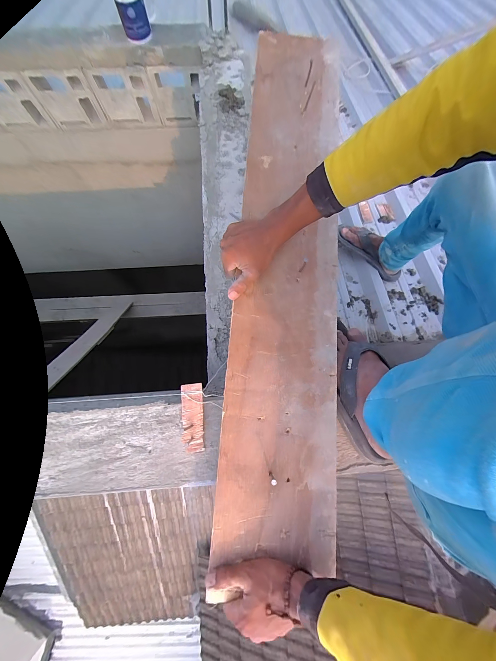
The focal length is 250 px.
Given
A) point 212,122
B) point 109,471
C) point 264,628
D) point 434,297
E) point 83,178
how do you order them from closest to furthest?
1. point 264,628
2. point 109,471
3. point 212,122
4. point 434,297
5. point 83,178

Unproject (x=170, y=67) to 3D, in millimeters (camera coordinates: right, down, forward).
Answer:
(-254, -864, 824)

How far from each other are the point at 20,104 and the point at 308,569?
1.595 meters

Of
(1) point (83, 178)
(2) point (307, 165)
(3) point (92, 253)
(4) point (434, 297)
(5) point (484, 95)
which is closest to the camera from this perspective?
(5) point (484, 95)

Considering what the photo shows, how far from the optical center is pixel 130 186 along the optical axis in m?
1.357

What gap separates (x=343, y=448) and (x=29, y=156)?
66.29 inches

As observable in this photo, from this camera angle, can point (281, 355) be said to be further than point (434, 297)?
No

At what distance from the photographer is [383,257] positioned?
0.803 meters

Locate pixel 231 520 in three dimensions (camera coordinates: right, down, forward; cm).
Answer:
(-2.3, 27.3, 36.1)

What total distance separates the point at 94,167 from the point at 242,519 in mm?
1544

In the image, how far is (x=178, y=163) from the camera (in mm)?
1207

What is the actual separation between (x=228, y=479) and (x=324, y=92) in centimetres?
74.6

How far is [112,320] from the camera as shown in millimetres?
1863

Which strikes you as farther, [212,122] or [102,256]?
[102,256]

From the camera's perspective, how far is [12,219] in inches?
60.31

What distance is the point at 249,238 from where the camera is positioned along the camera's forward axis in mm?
402

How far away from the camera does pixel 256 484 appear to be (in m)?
0.370

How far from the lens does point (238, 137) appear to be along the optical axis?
747 millimetres

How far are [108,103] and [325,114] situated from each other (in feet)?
2.842

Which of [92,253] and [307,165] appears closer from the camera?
[307,165]

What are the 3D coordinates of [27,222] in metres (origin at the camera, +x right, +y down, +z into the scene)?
(-1.378, -0.675, 1.564)

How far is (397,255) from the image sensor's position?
0.747 m

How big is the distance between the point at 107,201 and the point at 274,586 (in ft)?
5.837
